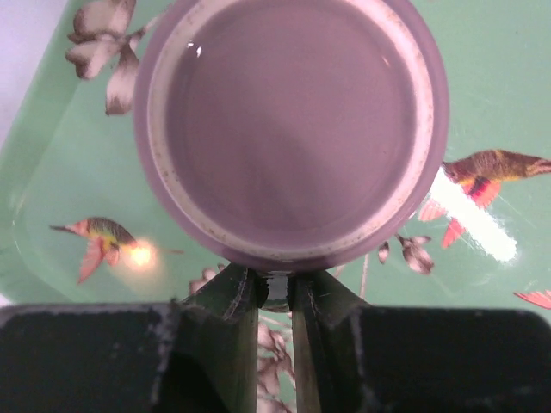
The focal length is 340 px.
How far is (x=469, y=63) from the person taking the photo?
0.150m

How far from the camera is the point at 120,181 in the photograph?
0.182 metres

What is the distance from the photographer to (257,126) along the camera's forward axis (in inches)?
3.69

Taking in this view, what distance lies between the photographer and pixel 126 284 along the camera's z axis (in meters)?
0.197

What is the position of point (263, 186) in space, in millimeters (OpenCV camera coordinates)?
(-5, -7, 100)

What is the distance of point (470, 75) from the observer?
0.151m

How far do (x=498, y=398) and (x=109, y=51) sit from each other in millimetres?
196

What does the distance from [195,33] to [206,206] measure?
0.047 metres

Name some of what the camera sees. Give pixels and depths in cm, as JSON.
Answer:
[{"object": "purple-grey mug", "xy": [292, 129], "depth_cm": 9.4}, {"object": "green tray", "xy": [43, 164], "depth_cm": 18.5}]

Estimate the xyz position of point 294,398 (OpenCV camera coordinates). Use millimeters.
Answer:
(9, 115, 202)

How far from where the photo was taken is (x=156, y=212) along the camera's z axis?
0.602ft

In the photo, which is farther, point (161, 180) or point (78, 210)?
point (78, 210)

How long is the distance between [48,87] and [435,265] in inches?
8.72

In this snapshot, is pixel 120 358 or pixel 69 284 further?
pixel 69 284

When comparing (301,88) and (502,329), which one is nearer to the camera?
(502,329)

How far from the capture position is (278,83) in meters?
0.090

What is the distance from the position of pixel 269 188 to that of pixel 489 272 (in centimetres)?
13.7

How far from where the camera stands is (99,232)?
0.625ft
